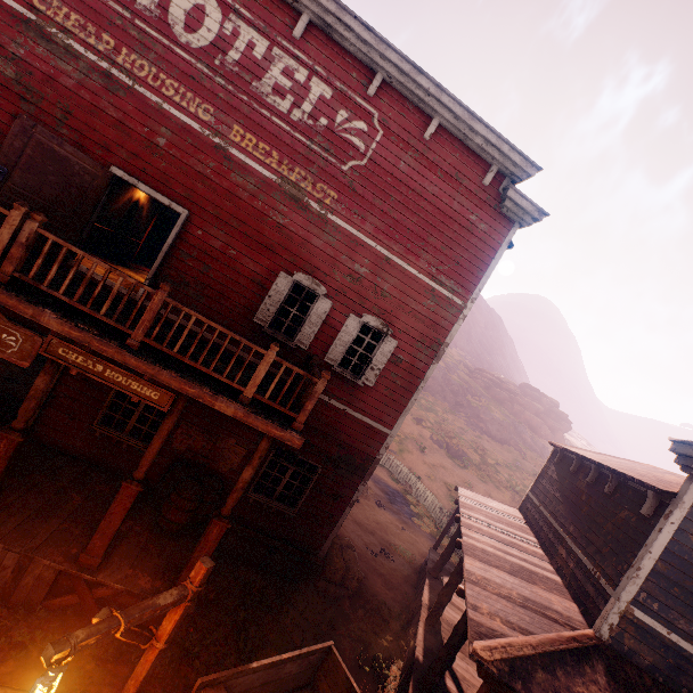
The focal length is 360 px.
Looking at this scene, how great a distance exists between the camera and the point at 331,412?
9590mm

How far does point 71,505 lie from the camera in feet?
23.9

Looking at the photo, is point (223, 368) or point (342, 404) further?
point (342, 404)

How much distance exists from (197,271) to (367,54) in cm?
635

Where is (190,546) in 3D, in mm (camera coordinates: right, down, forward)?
(-3402, 4388, 7944)

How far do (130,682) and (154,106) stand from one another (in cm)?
1013

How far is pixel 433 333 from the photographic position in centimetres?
979

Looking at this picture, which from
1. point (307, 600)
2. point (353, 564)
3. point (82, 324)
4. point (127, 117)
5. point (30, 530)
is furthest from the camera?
point (353, 564)

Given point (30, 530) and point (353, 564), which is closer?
point (30, 530)

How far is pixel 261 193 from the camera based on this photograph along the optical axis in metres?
8.64

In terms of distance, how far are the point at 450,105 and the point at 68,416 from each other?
11.6m

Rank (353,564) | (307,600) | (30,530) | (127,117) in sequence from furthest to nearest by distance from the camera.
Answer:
(353,564) > (307,600) > (127,117) > (30,530)

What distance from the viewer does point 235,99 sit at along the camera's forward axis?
27.3 ft

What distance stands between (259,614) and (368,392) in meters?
5.86

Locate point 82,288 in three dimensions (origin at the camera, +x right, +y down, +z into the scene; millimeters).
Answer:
(-3911, -850, 5472)

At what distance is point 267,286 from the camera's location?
29.2 feet

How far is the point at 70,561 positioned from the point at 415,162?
1089cm

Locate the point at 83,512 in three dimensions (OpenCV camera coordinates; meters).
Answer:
(-5.24, 3.32, 7.28)

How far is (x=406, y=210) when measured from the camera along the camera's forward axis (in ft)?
30.4

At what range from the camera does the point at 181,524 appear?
26.1ft

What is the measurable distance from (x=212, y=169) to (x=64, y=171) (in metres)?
2.83

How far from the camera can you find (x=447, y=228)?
952 cm

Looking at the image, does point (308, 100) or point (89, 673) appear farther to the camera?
point (308, 100)
